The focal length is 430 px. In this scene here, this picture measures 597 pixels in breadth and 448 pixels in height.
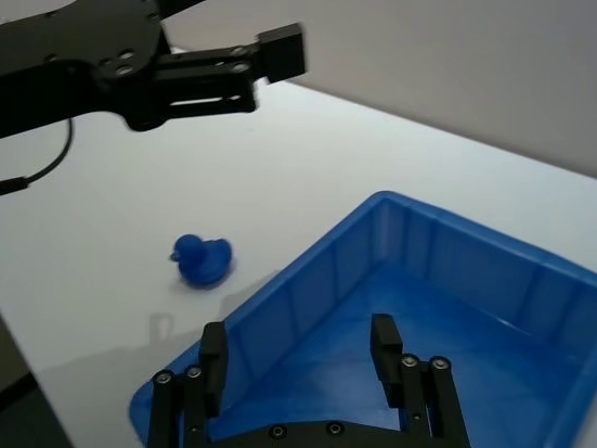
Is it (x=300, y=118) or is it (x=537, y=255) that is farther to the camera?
(x=300, y=118)

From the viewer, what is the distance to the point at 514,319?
31.2cm

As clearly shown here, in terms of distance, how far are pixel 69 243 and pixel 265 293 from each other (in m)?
0.278

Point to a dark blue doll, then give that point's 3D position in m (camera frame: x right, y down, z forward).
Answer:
(200, 260), at (-0.085, 0.032, 0.367)

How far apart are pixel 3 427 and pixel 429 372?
112.6 cm

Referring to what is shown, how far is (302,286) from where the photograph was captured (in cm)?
29.8

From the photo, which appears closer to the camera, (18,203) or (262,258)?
(262,258)

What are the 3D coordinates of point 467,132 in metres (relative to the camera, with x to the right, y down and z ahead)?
(0.207, -0.112, 0.529)

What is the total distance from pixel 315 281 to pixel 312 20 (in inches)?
17.40

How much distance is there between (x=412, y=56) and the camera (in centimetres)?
52.8

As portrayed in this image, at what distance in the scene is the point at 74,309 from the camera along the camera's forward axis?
37.3 centimetres

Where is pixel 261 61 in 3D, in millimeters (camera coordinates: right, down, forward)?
(-15, -64, 168)

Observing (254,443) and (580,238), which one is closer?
(254,443)

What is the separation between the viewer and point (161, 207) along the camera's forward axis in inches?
18.64

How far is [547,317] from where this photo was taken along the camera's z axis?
0.291 m

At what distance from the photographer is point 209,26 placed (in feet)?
2.544

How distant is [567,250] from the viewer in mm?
375

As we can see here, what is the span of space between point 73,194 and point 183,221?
166 mm
